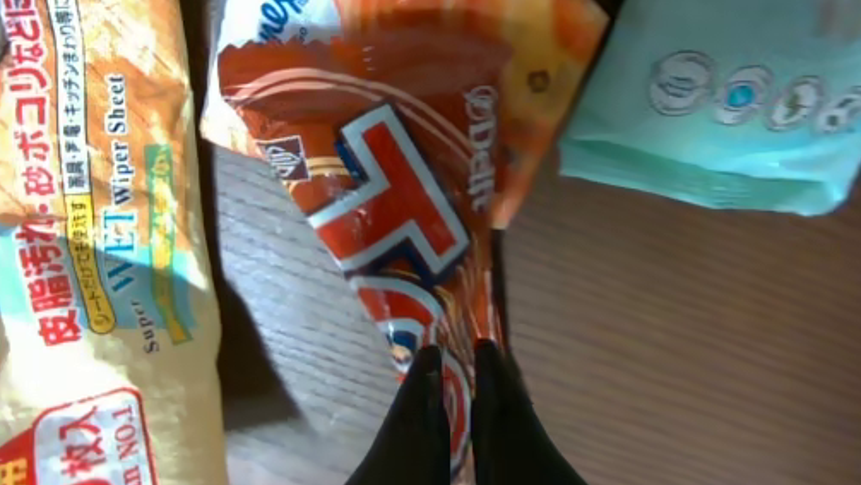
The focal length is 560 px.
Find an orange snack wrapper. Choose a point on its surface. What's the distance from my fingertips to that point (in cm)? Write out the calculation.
Where the fingertips would meet: at (444, 393), depth ≈ 9.5 cm
Orange snack wrapper: at (403, 48), depth ≈ 11.0 cm
Forward = object depth − fingertip depth = 11.0 − 9.5 = 1.5 cm
Right of the fingertips ≈ -0.8 cm
Down from the fingertips ≈ -6.3 cm
Total distance = √(forward² + right² + down²) = √(1.5² + (-0.8)² + (-6.3)²) = 6.5 cm
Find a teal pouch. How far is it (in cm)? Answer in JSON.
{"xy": [726, 120], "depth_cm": 12.2}
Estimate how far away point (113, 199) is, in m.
0.127
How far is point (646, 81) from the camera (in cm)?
11.8
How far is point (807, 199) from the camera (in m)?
0.140
